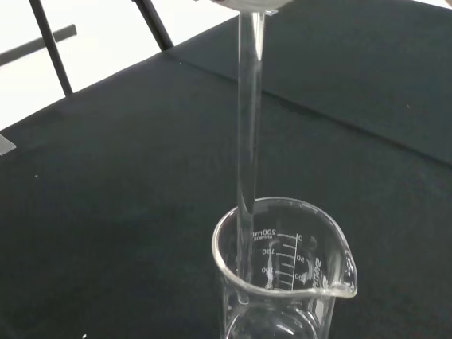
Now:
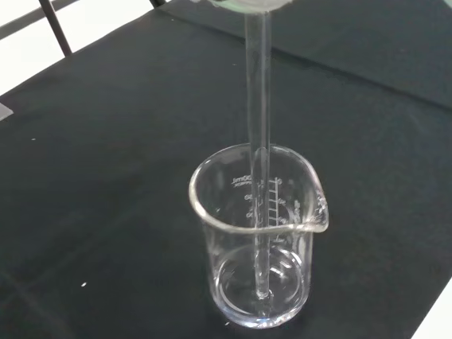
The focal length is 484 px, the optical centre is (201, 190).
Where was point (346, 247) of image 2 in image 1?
[361, 307]
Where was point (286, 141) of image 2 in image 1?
[295, 192]
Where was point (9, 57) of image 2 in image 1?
[4, 87]
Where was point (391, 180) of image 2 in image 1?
[403, 238]
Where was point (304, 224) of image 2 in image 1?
[331, 289]
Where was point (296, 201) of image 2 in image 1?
[317, 259]
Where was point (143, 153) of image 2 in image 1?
[149, 196]
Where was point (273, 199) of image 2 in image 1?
[291, 255]
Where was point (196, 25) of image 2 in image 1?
[204, 70]
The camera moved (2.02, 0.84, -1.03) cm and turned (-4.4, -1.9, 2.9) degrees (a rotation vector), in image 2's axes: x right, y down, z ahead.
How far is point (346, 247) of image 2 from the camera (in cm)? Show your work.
Match in image 1: (361, 307)
Lens distortion: small
Corrected for the turn = (361, 307) rotated by (4.4, 1.9, -2.9) degrees = (381, 261)
Disparity in x = 381 − 346 = 35 px
Pixels from centre = 381 − 201 = 180 px
Depth = (focal length × move right − pixels from centre × move ahead) ÷ disparity = (484 × 2.02 − 180 × (-1.03)) ÷ 35 = (977.68 − (-185.4)) ÷ 35 = 1163.08 ÷ 35 = 33.2 cm
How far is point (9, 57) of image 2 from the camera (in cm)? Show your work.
Match in image 1: (4, 87)
Lens distortion: small
Corrected for the turn = (4, 87) rotated by (4.4, 1.9, -2.9) degrees = (13, 59)
Disparity in x = 13 − 9 = 4 px, too small to triangulate
Depth ≈ 214.9 cm
